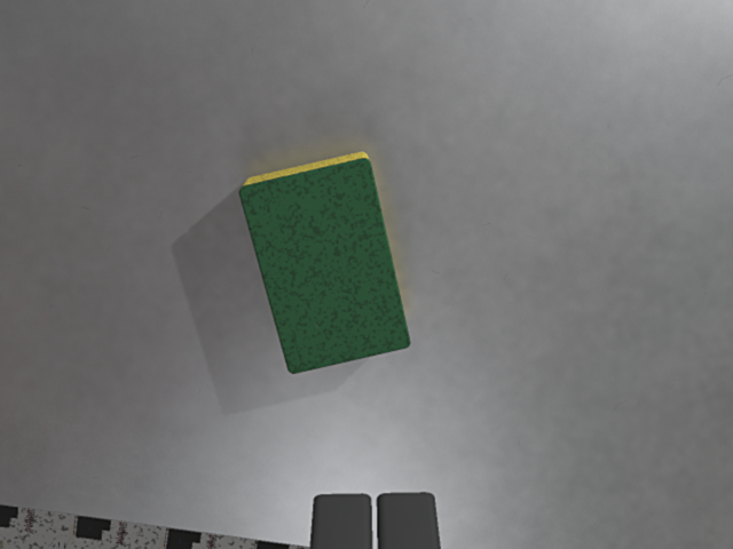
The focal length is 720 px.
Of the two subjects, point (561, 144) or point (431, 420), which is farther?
point (431, 420)

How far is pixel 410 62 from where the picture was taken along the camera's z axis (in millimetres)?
371

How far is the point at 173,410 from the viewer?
41.7 cm

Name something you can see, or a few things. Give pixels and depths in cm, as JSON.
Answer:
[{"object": "sponge", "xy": [325, 262], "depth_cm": 36.3}]

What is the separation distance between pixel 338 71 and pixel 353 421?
0.652 feet

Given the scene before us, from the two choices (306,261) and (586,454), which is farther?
(586,454)

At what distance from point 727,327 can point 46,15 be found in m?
0.41

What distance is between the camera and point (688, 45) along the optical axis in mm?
376

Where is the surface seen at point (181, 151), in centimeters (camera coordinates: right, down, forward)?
(-9.7, -6.4, 37.7)

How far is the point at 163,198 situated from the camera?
1.258 ft

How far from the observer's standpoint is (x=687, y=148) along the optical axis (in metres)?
0.39

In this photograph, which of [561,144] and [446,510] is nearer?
[561,144]

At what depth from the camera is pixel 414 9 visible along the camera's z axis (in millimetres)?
364

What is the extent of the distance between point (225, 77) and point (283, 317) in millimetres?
126

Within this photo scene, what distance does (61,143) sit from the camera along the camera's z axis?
1.223 feet

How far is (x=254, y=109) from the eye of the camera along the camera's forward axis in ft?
1.23

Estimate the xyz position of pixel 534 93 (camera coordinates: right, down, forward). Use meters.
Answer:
(0.088, -0.095, 0.379)

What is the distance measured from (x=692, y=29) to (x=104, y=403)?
0.38 meters
